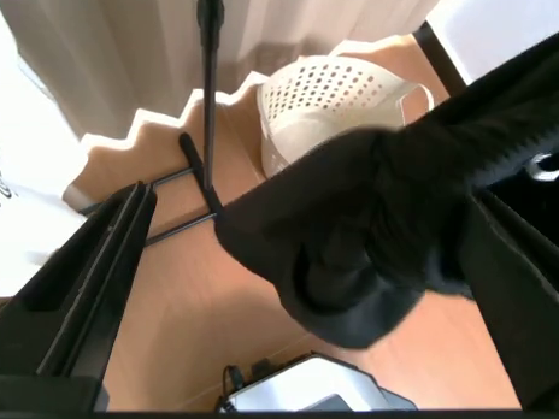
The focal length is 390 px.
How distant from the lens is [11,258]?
0.540 metres

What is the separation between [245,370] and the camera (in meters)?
1.184

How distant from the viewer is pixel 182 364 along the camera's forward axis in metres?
1.157

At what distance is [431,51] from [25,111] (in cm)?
152.2

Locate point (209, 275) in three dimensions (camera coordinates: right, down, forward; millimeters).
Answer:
(-222, 206, 1236)

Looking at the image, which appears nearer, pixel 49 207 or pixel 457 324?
pixel 49 207

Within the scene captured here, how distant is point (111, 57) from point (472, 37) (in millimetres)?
1210

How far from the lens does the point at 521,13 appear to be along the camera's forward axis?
47.84 inches

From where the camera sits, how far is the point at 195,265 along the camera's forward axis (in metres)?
1.235

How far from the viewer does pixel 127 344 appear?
1.139 meters

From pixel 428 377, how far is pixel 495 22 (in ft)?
3.879

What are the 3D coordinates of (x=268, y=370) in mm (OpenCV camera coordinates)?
(-35, 481, 1178)

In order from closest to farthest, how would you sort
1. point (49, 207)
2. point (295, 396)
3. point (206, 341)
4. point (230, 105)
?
1. point (49, 207)
2. point (295, 396)
3. point (206, 341)
4. point (230, 105)

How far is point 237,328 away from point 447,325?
710 mm

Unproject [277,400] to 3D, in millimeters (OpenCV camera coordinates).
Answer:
(-5, 454, 936)

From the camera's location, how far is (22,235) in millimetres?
570

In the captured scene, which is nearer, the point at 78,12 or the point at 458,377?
the point at 78,12

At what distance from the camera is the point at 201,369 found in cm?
116.5

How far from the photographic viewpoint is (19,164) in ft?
2.123

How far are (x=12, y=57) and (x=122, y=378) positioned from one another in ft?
2.970

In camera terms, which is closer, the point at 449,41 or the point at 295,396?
the point at 295,396

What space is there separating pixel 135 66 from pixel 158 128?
1.037 feet

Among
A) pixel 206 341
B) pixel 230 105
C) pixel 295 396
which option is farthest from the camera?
pixel 230 105
